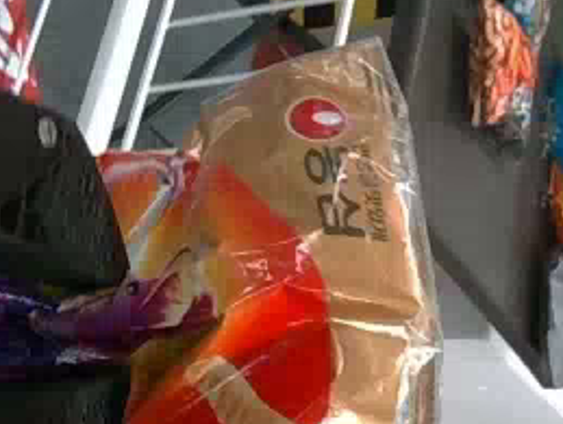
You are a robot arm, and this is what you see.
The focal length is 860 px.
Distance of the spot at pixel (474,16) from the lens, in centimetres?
Approximately 110.8 centimeters.
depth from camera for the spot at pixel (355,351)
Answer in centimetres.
The depth is 16.9 centimeters.
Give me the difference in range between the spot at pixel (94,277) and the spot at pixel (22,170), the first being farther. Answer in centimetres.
Depth difference is 2.2 centimeters.
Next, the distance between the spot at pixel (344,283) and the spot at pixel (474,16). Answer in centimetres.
Around 100.0 centimeters, point to point.
